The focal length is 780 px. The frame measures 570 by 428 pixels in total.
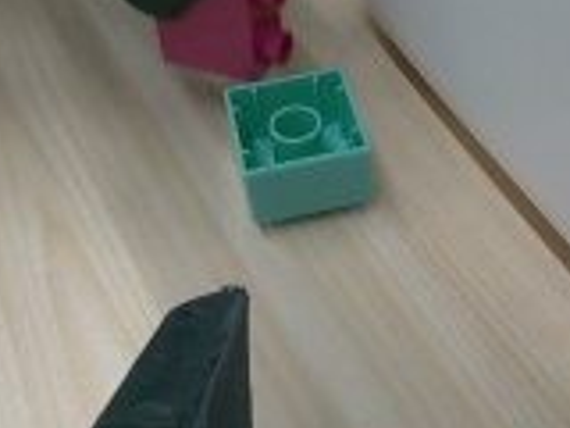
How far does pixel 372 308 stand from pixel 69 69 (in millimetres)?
132

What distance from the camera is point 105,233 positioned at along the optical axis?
0.689 feet

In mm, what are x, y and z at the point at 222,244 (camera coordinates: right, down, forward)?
(-16, 8, 203)

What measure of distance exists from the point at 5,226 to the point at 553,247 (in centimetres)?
14.5

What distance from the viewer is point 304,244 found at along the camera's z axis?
0.656ft

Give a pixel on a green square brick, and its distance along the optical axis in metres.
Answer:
(304,144), 0.197 metres

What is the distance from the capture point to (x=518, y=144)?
181mm

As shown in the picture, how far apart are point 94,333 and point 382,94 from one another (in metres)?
0.108

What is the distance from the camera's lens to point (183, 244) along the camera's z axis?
205 mm

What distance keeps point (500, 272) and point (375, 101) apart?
7.0 centimetres

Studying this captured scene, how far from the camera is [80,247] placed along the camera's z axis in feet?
0.682

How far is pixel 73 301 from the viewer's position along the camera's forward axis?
19.7cm

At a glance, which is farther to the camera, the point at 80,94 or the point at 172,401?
the point at 80,94

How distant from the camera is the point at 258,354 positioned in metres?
0.180

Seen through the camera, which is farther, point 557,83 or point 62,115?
point 62,115

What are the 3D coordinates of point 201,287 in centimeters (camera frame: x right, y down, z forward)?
(-2.0, 1.9, 19.5)

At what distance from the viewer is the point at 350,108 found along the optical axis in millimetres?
198

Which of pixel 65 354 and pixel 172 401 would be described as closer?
pixel 172 401
